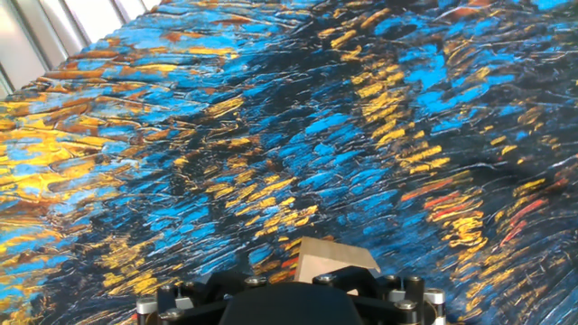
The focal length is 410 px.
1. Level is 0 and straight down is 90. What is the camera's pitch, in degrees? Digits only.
87
